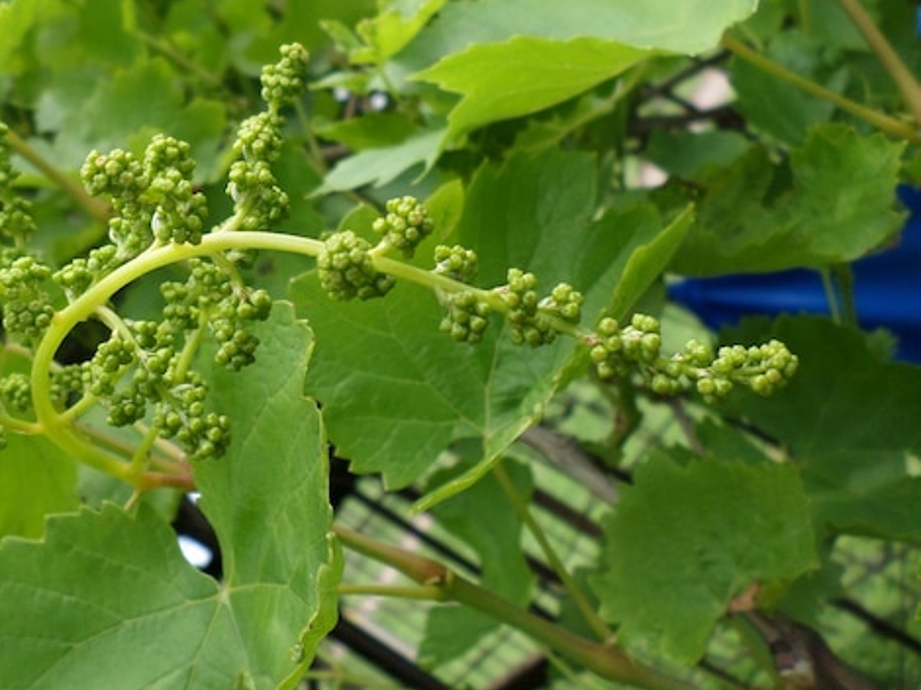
Operator: Estimate how far from the lens the sunlit leaf at (590,22) is.
[a] 0.101 metres
[b] 0.056 metres
[c] 0.181 metres
[d] 0.326 metres
Robot: d
Operator: Say the depth of the vine stem at (577,645).
[a] 0.300 metres
[b] 0.478 metres
[c] 0.761 metres
[d] 0.188 metres
Robot: a
Operator: What's the z-distance of the lobed leaf at (496,377) from the camera?
[a] 0.847 metres
[b] 0.298 metres
[c] 0.502 metres
Robot: b
Operator: Length of the straight line joining the sunlit leaf at (590,22) and the vine stem at (577,645)?
[a] 0.225 metres
[b] 0.105 metres
Robot: b
